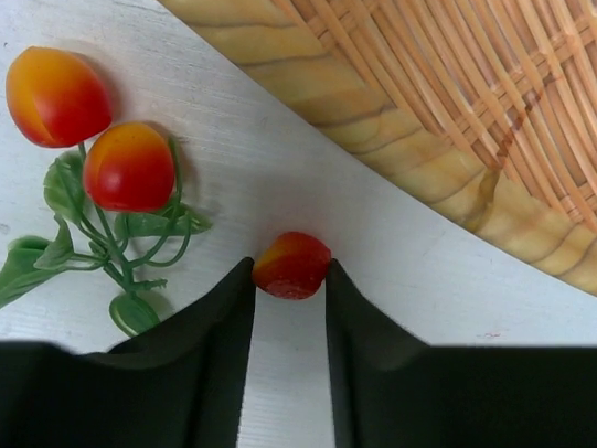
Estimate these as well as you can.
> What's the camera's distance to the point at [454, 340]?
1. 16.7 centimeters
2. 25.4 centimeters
1. 16.7 centimeters
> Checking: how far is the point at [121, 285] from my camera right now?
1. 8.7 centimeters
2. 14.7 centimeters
2. 14.7 centimeters
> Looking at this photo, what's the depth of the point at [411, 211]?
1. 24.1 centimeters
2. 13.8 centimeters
2. 13.8 centimeters
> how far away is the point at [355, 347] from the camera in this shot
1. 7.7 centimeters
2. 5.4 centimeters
1. 7.7 centimeters
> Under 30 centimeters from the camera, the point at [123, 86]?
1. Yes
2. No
1. Yes
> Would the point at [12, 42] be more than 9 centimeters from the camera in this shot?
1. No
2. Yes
2. Yes
